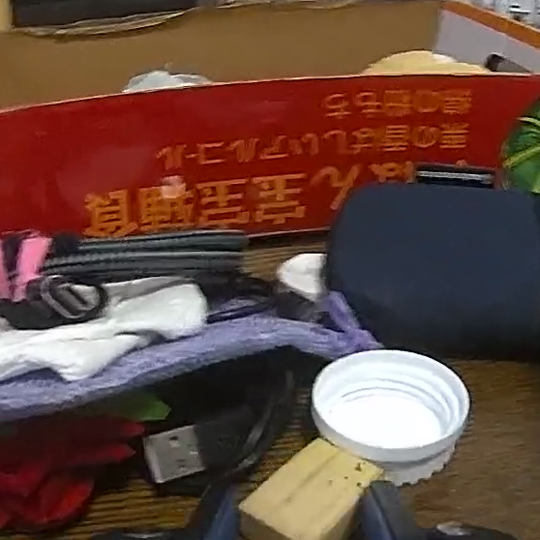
1. Is the horizontal gap from the red cardboard box seen at (9, 136) to the right edge bigger than half the image width?
Yes.
2. Placing cropped thumbnails of the white bottle cap seen at (391, 407) and the small yellowish wooden block seen at (299, 512) side by side in their original left-to-right order, which would be at the right end, the white bottle cap seen at (391, 407) or the small yellowish wooden block seen at (299, 512)?
The white bottle cap.
